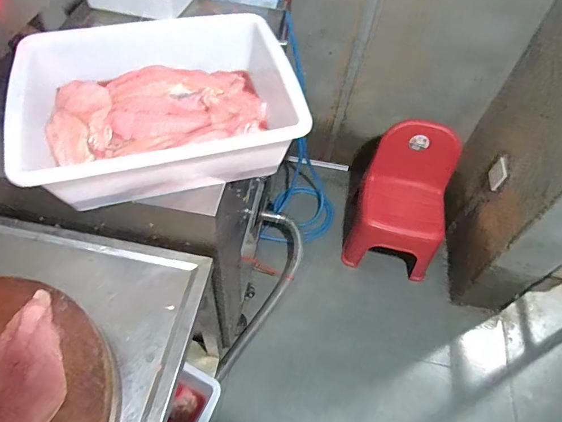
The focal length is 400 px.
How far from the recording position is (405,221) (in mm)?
1642

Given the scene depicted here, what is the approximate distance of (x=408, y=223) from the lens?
1642mm

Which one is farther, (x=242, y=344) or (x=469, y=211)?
(x=469, y=211)

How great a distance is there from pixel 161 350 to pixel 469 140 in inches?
62.32

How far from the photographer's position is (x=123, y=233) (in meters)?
0.80

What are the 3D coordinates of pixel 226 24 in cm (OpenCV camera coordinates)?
(-11.6, -39.7, 84.2)

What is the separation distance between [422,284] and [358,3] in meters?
1.12

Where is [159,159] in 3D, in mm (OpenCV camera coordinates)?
(-184, -78, 598)

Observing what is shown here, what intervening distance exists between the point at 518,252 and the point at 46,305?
1310 millimetres

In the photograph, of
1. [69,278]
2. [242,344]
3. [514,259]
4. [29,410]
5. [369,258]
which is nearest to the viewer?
[29,410]

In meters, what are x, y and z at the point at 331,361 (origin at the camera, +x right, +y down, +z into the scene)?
(0.188, 0.566, 1.495)

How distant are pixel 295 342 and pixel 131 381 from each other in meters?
0.92

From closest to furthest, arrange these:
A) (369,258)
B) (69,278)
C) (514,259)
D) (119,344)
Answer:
(119,344) → (69,278) → (514,259) → (369,258)

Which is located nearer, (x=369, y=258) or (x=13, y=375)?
(x=13, y=375)

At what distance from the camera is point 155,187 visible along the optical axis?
673 mm

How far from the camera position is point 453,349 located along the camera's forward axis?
5.154 ft

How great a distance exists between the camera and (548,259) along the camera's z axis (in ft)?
4.21

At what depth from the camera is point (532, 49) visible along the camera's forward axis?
1.35 meters

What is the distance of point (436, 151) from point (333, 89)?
48.3 centimetres

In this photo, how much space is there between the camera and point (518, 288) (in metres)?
1.49

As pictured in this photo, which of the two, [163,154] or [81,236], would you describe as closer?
[163,154]

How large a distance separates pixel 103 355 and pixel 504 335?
5.217 feet

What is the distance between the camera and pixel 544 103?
124.2 cm
